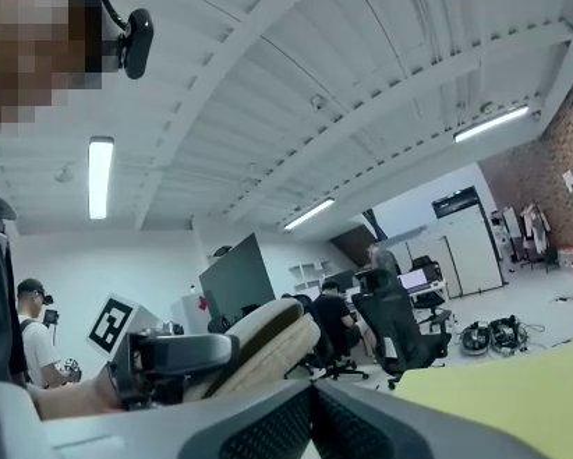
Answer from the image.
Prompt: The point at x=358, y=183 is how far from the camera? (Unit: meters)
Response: 3.906m, roughly.

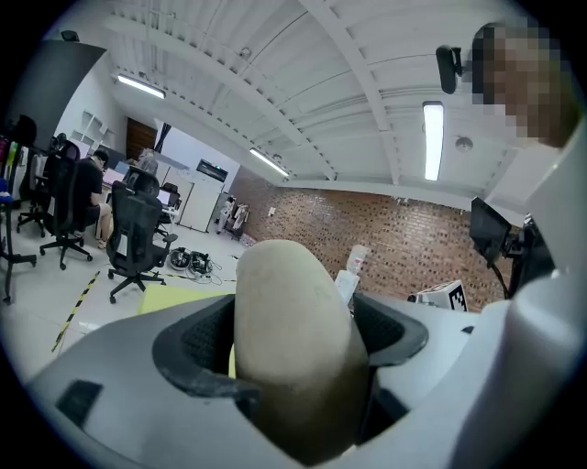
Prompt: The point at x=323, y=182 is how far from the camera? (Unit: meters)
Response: 3.466m, roughly.

